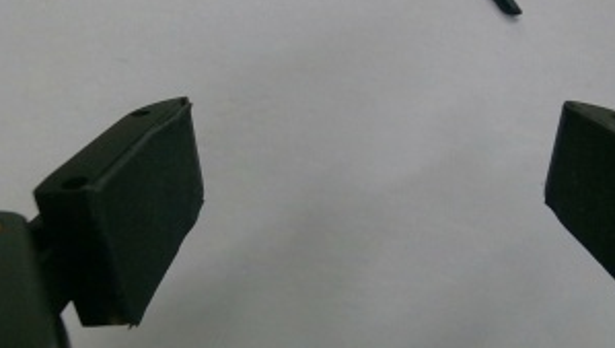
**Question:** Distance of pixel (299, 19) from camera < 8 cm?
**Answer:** No.

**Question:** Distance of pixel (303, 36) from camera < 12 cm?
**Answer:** No.

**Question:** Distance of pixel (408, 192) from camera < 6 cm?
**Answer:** No.

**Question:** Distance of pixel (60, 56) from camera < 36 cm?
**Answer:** Yes.

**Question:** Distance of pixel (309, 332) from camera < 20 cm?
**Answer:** Yes.

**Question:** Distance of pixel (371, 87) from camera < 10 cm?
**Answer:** No.

